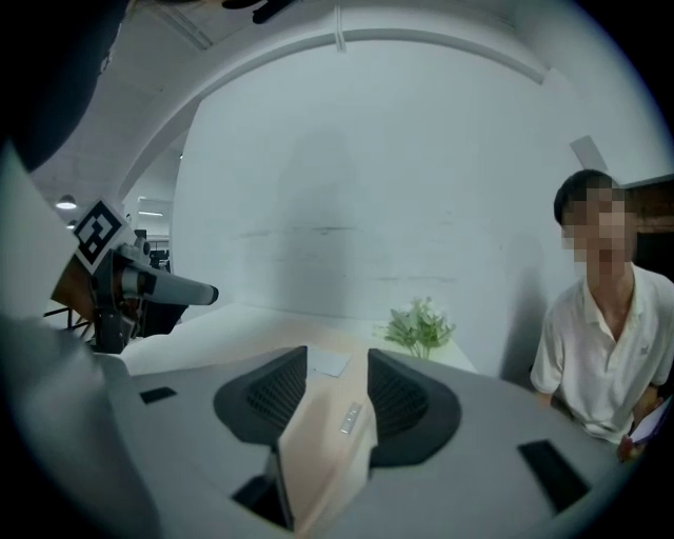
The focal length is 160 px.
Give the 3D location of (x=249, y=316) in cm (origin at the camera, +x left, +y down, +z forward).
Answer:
(32.3, 16.8, 51.2)

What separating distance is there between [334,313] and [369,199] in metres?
0.38

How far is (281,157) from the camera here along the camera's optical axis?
49.5 cm

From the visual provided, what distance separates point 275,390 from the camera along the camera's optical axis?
0.230 feet

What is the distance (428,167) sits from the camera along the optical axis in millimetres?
409

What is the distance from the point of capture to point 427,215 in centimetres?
42.8

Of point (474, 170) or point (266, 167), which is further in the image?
point (266, 167)

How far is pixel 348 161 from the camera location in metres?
0.46

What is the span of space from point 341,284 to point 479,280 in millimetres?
453

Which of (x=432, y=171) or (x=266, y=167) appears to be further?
(x=266, y=167)

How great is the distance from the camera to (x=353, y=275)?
0.49 metres

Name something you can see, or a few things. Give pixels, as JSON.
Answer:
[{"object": "board", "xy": [351, 418]}]

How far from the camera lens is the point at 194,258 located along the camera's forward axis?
2.097 feet

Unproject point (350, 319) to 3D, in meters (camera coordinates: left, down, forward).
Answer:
(-0.036, 0.164, 0.505)

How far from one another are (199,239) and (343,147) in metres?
0.76

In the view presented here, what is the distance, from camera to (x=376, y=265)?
1.554ft

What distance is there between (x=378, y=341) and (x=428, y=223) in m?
0.37

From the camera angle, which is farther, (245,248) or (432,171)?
(245,248)
